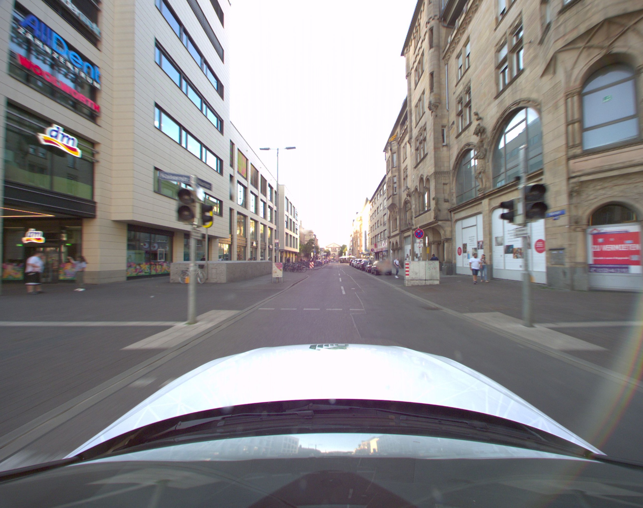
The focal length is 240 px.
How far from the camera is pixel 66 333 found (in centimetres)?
539

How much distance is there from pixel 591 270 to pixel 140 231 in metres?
24.7

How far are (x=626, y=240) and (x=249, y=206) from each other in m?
37.2

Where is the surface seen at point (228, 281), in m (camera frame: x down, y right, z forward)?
(1.81, -6.14, 15.15)

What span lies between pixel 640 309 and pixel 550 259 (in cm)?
388

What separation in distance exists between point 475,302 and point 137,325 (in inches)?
409

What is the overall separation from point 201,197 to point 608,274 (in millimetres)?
14290

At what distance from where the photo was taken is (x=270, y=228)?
4962 centimetres

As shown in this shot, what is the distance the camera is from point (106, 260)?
14.1 metres

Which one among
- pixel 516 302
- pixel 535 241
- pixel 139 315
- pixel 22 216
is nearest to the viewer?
pixel 139 315

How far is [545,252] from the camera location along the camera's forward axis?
35.1ft

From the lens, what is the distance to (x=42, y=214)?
12072 millimetres

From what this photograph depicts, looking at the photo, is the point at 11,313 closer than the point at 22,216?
Yes

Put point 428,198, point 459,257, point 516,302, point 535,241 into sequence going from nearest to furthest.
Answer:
point 516,302 < point 535,241 < point 459,257 < point 428,198

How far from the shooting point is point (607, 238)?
911 cm

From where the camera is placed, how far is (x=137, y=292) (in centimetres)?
1214

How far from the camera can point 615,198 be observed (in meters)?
8.57

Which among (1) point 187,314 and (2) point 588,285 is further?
(2) point 588,285

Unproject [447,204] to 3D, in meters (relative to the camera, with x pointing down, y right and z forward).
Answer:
(-3.87, 9.84, 19.43)

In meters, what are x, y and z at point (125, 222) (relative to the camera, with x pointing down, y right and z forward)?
(-1.79, -12.15, 14.55)

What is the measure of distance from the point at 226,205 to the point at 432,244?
71.5 ft

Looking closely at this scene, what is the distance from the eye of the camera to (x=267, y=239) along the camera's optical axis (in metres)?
47.1
